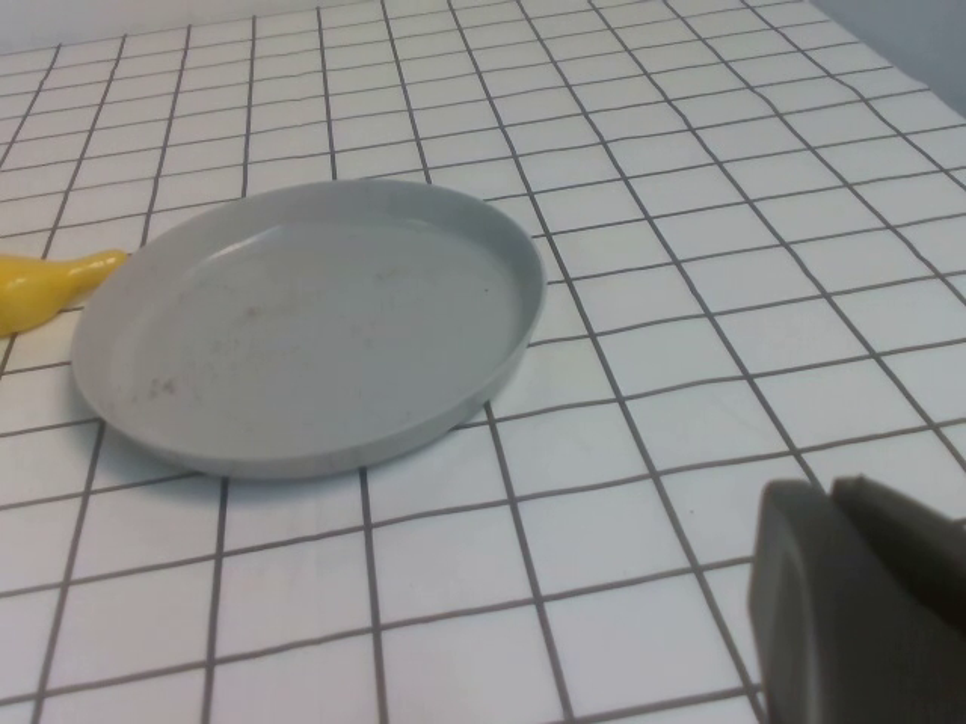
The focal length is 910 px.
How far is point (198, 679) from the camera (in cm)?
27.3
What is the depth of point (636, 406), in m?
0.356
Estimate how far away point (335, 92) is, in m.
0.624
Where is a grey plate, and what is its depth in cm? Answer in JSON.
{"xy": [310, 331], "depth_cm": 39.9}
